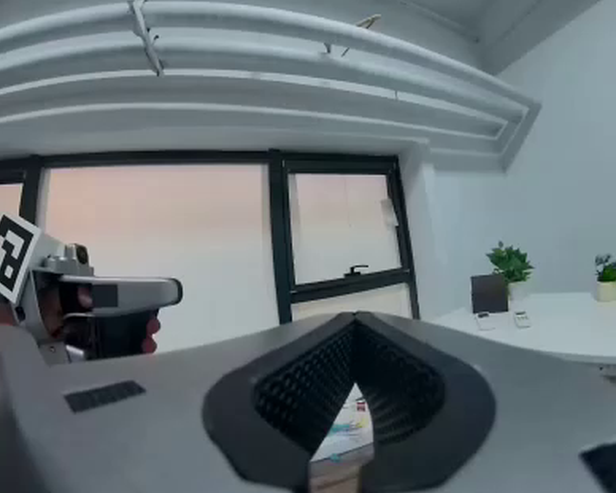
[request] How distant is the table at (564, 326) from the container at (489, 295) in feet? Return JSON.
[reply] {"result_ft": 1.2}
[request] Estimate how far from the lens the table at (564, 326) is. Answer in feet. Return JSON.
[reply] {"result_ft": 1.7}
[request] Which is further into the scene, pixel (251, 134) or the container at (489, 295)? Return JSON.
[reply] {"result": "pixel (251, 134)"}
